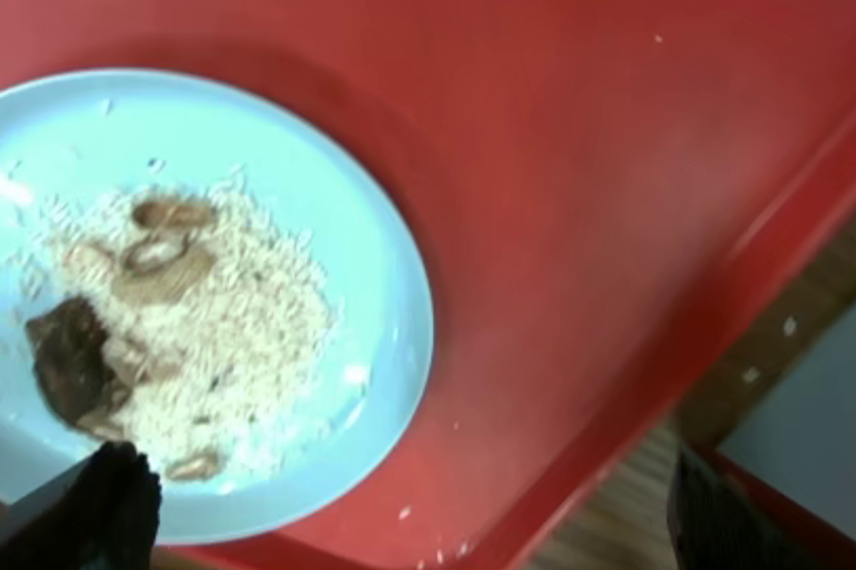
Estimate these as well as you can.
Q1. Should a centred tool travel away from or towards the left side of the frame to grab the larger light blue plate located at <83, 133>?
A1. towards

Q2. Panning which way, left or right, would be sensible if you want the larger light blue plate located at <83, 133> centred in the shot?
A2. left

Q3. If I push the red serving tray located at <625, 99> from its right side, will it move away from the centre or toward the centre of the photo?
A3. toward the centre

